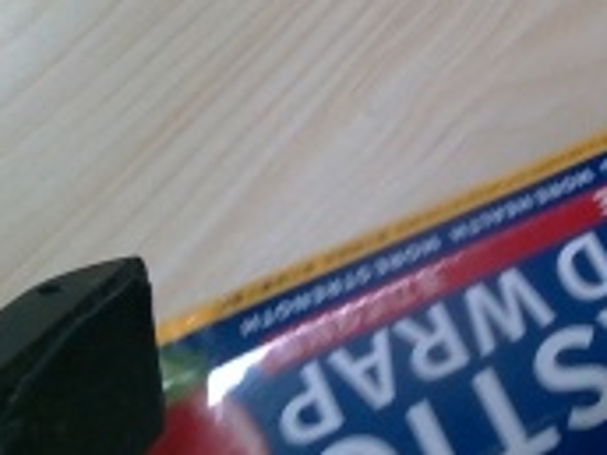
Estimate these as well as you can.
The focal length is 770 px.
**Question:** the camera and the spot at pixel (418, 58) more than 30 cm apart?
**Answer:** No

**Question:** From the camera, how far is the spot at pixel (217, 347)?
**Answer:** 9.8 cm or so.

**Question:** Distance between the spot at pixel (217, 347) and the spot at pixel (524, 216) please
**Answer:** Straight line: 5.1 cm.

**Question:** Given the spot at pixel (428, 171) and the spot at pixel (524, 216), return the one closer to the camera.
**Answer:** The spot at pixel (524, 216).

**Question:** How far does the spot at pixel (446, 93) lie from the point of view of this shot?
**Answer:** Close to 19.2 cm.

